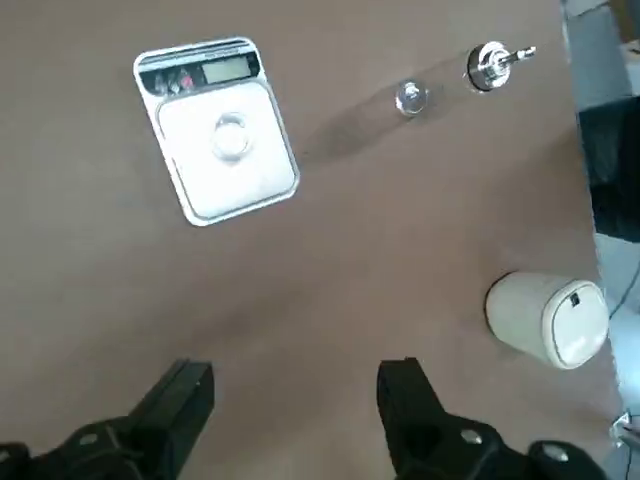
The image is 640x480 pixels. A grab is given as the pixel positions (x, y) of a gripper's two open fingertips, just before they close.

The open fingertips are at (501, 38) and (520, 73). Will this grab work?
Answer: Yes

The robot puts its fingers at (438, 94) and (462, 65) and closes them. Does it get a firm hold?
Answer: No

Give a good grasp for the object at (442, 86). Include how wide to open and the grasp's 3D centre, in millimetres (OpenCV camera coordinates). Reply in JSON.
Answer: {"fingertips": [[499, 34], [515, 83]], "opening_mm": 57, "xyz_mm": [209, -209, 435]}

